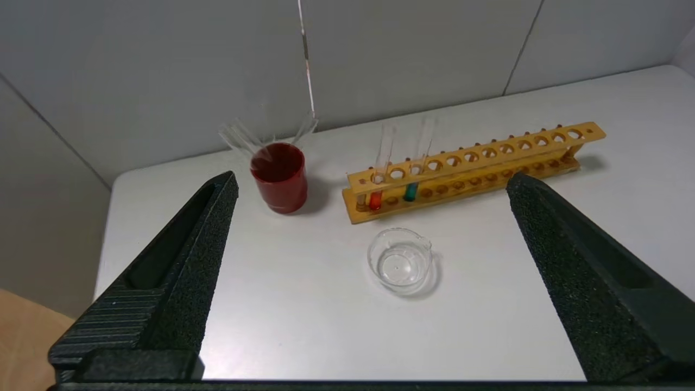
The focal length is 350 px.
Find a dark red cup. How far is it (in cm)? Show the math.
Position in the image: (278, 171)
Edges: (275, 143), (283, 213)
Span in the image = √((283 − 275)² + (213 − 143)²) = 70 px
Actual span ≈ 11.4 cm
Depth = focal length × actual span ÷ span in the image = 350 × 11.4 ÷ 70 = 57.0 cm
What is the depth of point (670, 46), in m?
0.740
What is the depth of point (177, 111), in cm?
57.8
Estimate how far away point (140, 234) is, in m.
0.570
